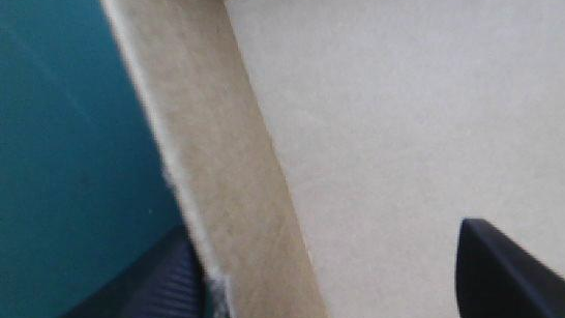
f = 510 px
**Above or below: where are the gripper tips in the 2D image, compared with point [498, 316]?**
Above

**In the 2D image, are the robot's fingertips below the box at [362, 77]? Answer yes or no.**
Yes

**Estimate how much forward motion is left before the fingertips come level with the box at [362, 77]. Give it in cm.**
11.2

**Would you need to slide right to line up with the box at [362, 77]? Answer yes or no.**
Yes

